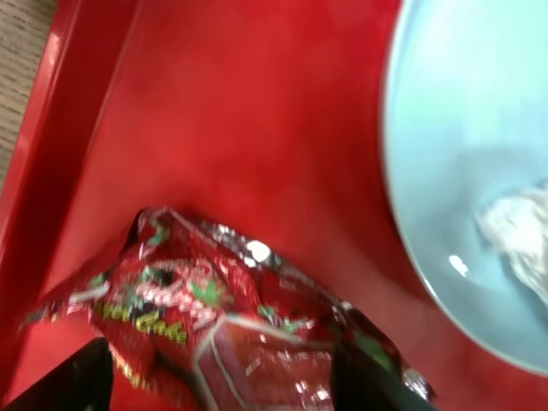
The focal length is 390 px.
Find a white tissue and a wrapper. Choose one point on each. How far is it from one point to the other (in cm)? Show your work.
White tissue: at (546, 224), depth ~ 11.3 cm
Wrapper: at (222, 326), depth ~ 11.4 cm
Offset in the image plane ~ 9.8 cm
Depth offset = 11.4 - 11.3 = 0.1 cm
Distance = sqrt(offset in the image plane**2 + depth offset**2) = sqrt(9.8**2 + 0.1**2) = 9.8 cm
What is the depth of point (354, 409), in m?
0.08
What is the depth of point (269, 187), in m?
0.13
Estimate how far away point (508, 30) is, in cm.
11.9
